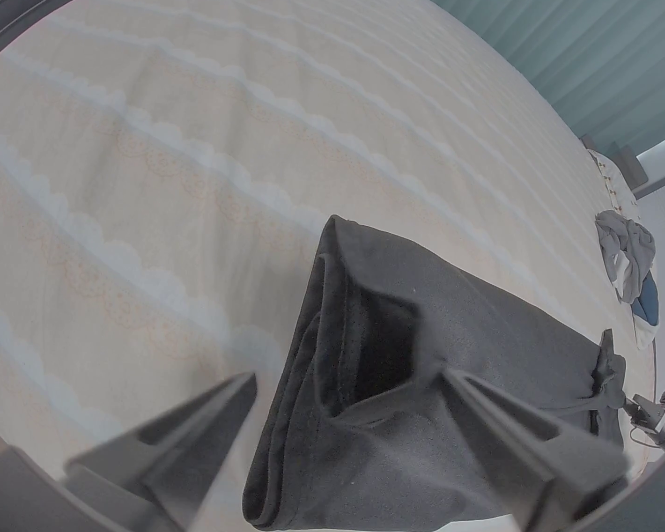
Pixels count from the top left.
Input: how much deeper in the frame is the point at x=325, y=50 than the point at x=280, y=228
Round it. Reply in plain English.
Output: The gap is 7 cm.
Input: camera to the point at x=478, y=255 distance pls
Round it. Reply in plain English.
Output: I'd estimate 19 cm.
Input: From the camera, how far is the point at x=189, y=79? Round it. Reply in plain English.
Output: Roughly 14 cm from the viewpoint.
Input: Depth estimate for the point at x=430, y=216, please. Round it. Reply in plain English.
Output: I'd estimate 18 cm.
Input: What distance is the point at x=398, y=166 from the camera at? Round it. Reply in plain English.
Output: 18 cm or so.
